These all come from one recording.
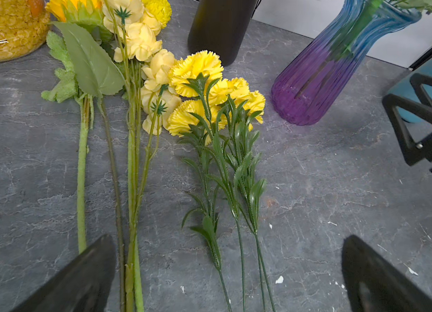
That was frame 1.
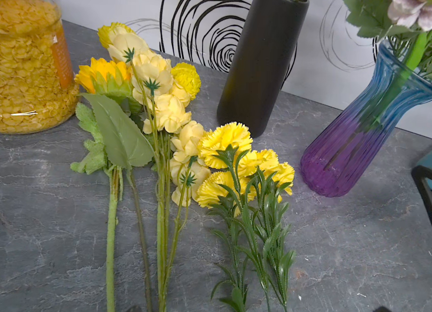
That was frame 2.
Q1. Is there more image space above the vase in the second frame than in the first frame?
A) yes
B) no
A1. A)

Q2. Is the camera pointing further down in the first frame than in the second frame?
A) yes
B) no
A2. A)

